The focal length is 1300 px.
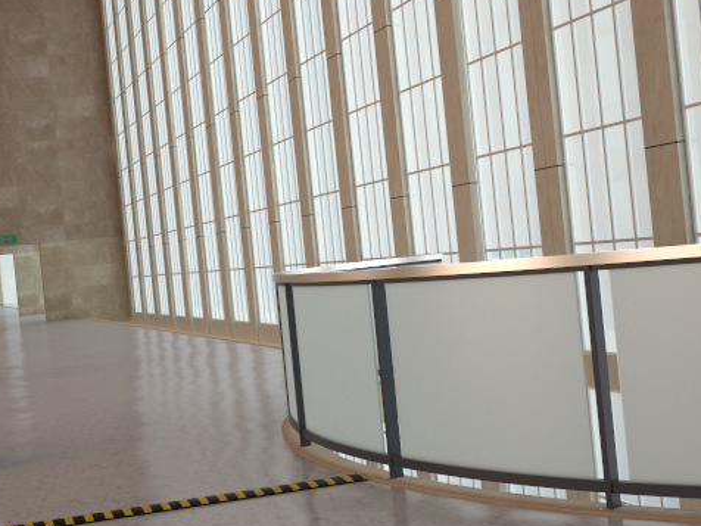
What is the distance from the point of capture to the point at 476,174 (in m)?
23.6

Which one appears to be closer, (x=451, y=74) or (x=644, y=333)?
(x=644, y=333)

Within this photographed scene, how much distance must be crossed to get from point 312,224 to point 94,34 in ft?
106

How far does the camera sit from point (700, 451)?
8513 millimetres

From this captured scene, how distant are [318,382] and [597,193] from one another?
28.2ft

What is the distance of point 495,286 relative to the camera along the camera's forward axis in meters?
9.59

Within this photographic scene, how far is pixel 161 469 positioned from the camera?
12.7 meters

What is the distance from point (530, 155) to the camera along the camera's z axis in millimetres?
21507

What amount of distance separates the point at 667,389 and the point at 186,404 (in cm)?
1082

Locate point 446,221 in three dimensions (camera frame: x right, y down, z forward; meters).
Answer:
(1.84, -0.79, 24.98)

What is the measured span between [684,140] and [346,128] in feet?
43.9

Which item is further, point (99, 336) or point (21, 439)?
point (99, 336)

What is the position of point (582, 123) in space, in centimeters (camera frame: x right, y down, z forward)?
(349, -211, 1977)

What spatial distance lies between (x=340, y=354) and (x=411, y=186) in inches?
599

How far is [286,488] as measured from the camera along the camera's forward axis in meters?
10.8

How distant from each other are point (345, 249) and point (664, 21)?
14.3m

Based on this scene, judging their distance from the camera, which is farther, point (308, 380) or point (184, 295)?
point (184, 295)

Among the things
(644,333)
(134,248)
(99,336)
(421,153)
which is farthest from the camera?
(134,248)

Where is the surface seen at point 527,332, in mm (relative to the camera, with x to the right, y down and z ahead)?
(1269, 495, 9386)

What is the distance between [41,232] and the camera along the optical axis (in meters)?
60.5

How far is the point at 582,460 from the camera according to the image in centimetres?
912

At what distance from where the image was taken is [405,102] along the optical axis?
26.5 m

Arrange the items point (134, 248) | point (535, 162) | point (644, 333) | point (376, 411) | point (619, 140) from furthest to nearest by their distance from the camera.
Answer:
point (134, 248) > point (535, 162) > point (619, 140) > point (376, 411) > point (644, 333)
